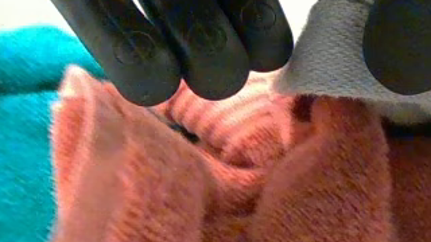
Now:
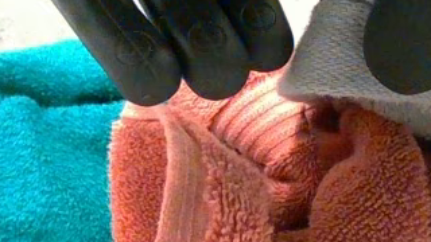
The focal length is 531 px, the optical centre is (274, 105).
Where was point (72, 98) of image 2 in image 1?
[31, 86]
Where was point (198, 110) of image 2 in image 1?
hidden
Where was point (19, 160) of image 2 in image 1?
out of view
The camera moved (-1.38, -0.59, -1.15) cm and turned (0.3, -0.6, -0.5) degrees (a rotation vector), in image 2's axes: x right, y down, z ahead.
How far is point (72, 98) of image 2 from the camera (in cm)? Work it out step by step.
Match in image 1: (31, 86)
Lens distortion: small
Without the rotation = (31, 86) rotated by (-0.3, 0.6, 0.5) degrees = (38, 87)
Parallax in x = 38 - 72 = -34 px
Pixels from centre = 38 - 274 = -236 px
Depth = (focal length * move right - pixels from centre * move ahead) / parallax = (531 * (-1.38) - (-236) * (-1.15)) / (-34) = (-732.78 - 271.4) / (-34) = -1004.18 / (-34) = 29.5 cm
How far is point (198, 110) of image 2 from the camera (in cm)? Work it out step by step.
Match in image 1: hidden, so can't triangulate
Depth ~ 22.9 cm
